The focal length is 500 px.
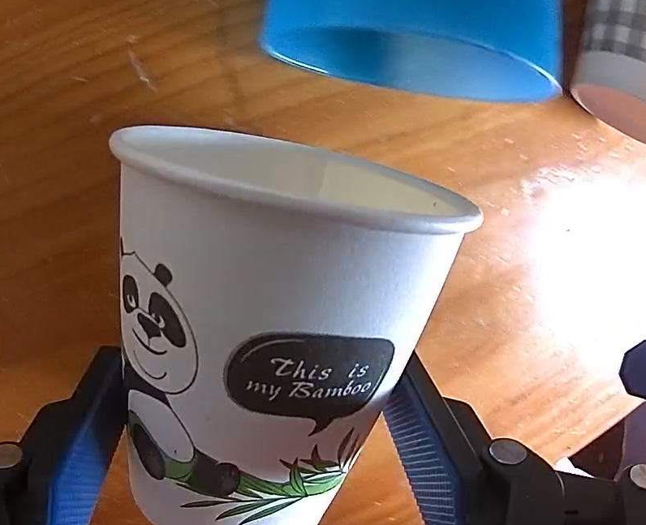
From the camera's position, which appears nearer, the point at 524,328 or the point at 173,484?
the point at 173,484

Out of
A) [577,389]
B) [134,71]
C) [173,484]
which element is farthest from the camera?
[577,389]

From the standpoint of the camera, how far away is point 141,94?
0.441ft

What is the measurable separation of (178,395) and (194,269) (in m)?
0.026

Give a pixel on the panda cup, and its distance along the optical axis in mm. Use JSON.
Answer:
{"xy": [278, 333], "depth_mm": 77}

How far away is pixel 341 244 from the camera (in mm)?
72

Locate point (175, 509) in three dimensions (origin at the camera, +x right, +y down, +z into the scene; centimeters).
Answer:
(-3.1, 5.6, 10.0)

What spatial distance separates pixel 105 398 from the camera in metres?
0.097

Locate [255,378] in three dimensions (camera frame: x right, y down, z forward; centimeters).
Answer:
(-1.1, 1.9, 8.1)

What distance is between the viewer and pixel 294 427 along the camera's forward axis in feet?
0.287

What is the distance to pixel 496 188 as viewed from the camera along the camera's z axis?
0.170 metres

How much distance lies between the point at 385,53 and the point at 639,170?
13.1 cm

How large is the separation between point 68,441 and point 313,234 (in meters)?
0.059

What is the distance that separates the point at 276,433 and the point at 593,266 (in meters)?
0.162

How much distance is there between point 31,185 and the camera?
13.1 centimetres

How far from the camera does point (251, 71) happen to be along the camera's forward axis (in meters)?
0.142

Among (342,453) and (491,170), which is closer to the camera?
(342,453)

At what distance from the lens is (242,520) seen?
0.099m
